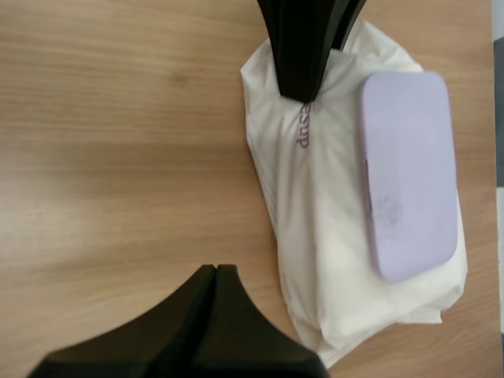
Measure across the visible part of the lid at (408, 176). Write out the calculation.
Actual span ≈ 11.6 cm
Endpoints: (399, 71), (417, 274)
Apparent span = √((417 - 399)² + (274 - 71)²) = 204 px
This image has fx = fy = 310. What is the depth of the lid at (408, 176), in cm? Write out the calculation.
Distance from the camera = focal length · actual span / apparent span = 310 · 11.6 / 204 = 17.6 cm
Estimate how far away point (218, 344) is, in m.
0.058
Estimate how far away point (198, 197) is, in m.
0.205
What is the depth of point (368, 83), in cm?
16.3
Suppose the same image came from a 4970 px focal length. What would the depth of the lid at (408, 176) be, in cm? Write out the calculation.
Distance from the camera = focal length · actual span / apparent span = 4970 · 11.6 / 204 = 282.6 cm
